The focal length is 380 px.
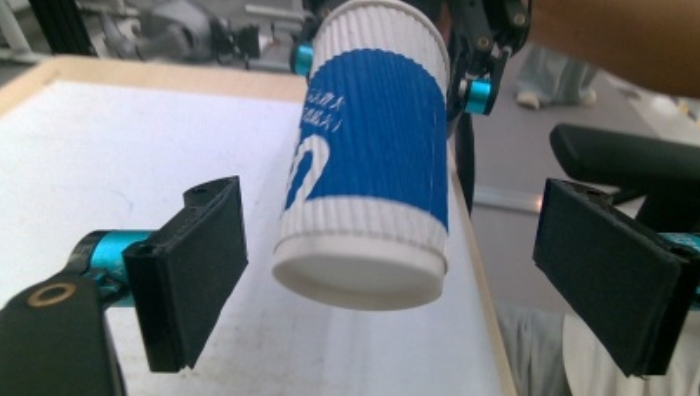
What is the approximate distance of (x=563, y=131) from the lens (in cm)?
39.2

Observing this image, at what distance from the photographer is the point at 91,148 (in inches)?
15.49

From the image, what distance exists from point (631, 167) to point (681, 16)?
0.133 m

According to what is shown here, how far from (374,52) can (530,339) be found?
1.143 ft

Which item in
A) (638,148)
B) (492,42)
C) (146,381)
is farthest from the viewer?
(638,148)

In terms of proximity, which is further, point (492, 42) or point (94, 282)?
point (492, 42)

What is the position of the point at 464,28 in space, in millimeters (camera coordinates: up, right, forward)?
(87, 59, 190)

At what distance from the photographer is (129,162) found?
383 millimetres

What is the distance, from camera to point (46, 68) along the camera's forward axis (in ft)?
1.790

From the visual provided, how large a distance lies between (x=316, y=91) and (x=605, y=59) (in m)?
0.297

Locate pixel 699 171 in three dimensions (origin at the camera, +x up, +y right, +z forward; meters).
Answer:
(0.026, 0.340, 0.358)

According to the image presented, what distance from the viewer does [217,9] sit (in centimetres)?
251.8

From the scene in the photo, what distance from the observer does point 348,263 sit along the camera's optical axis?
101 millimetres

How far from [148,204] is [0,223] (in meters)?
0.111

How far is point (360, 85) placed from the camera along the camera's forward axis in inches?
4.89

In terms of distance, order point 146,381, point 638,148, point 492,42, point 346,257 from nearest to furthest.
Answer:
point 346,257
point 492,42
point 146,381
point 638,148

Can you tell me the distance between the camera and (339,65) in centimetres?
13.3

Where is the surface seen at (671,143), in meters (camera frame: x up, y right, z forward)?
(0.058, 0.340, 0.388)

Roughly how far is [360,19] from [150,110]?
0.397 m

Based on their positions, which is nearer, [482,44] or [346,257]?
[346,257]

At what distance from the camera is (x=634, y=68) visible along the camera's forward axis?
0.309 metres

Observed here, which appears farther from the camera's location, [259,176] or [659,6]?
[259,176]

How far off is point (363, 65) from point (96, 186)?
33.2cm
